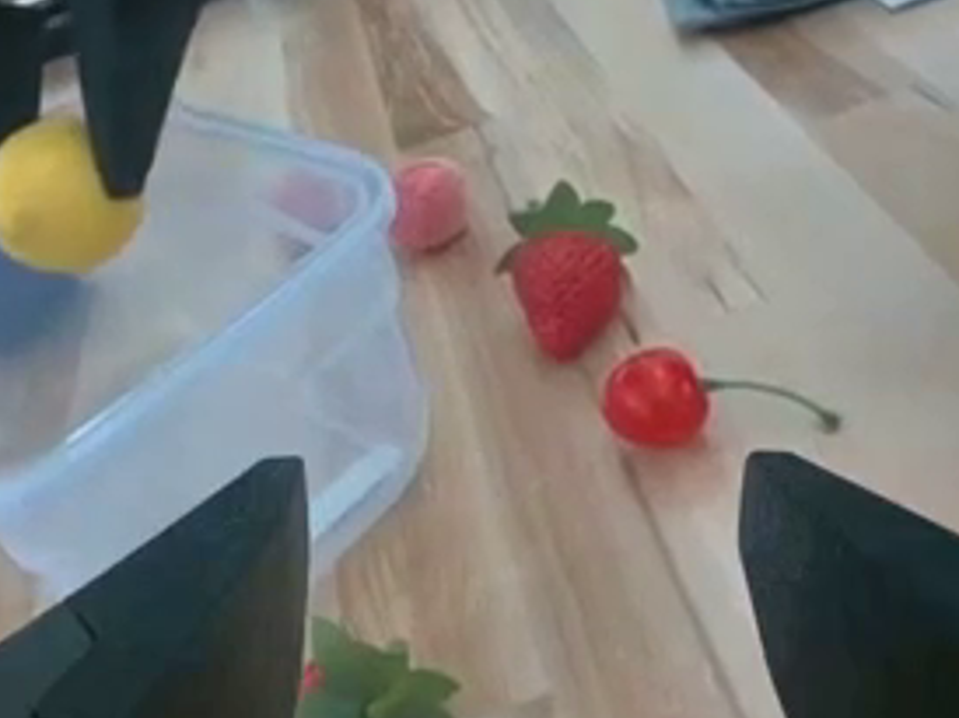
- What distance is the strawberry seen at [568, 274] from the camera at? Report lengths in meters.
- 0.313 m.
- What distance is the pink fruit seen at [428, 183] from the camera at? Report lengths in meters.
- 0.381 m.
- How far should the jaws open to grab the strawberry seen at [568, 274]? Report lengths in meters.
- 0.035 m.
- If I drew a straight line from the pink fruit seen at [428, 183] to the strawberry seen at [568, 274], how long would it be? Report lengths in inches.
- 3.3 in.
